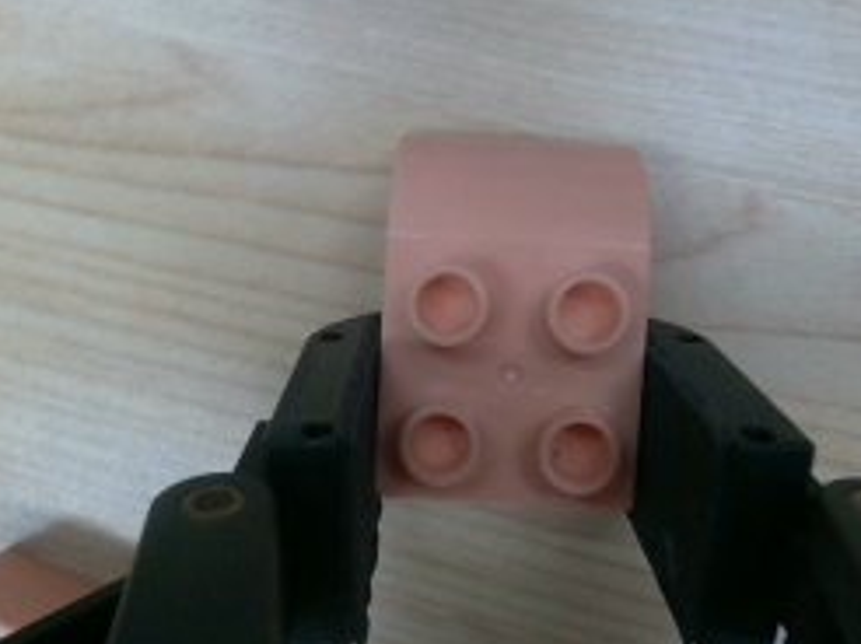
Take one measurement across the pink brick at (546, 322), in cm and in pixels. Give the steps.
Real size ≈ 2.9 cm
Endpoints: (382, 313), (644, 328)
Size in pixels = sqrt((644 - 382)^2 + (328 - 313)^2) = 262 px
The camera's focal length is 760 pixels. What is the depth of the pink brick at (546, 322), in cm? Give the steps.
Depth = focal length * real size / size in pixels = 760 * 2.9 / 262 = 8.4 cm
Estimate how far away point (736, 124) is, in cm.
10.8
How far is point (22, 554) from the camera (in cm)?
11.5
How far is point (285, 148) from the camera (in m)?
0.111
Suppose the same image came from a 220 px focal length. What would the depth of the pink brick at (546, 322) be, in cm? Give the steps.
Depth = focal length * real size / size in pixels = 220 * 2.9 / 262 = 2.4 cm
